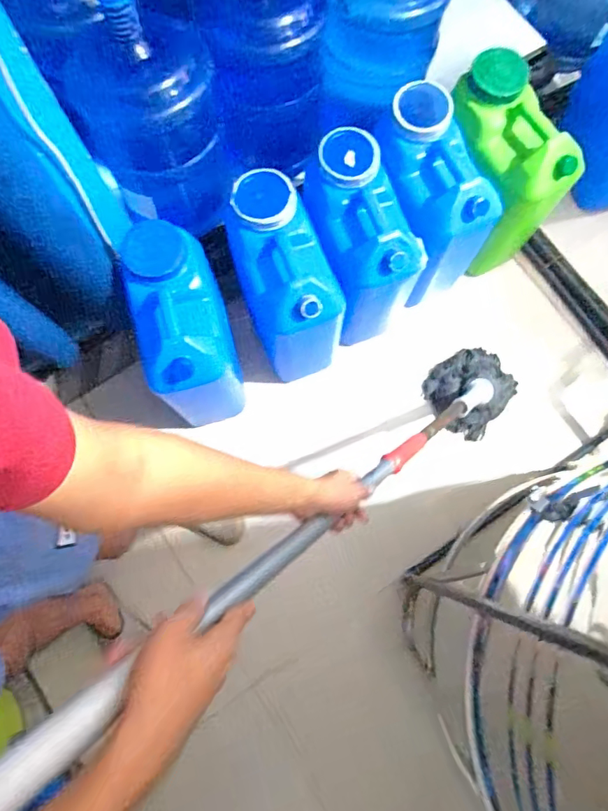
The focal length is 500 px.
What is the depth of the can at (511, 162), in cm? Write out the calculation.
Endpoints: (491, 48), (508, 260)
True span ≈ 49.8 cm
Span in pixels = √((508 - 491)² + (260 - 48)²) = 213 px
Depth = focal length · true span / span in pixels = 500 · 49.8 / 213 = 116.9 cm
